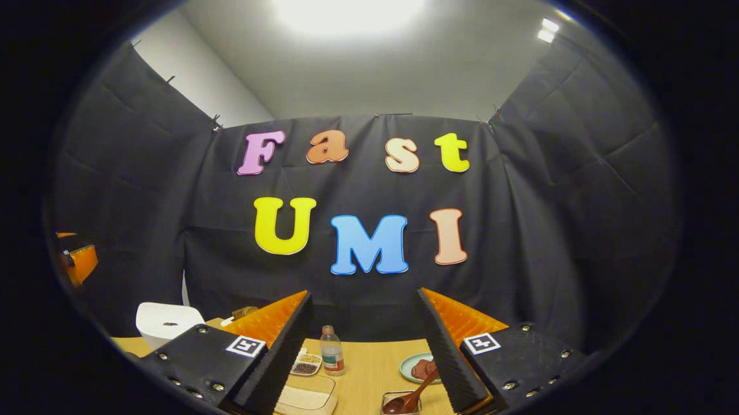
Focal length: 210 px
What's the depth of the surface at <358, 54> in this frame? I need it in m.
About 1.818 m
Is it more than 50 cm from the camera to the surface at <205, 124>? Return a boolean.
True
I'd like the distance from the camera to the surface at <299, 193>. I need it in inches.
About 42.5 in
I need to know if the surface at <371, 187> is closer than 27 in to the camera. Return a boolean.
False
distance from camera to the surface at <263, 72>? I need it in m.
About 1.934 m
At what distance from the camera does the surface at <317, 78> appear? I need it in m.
About 2.211 m
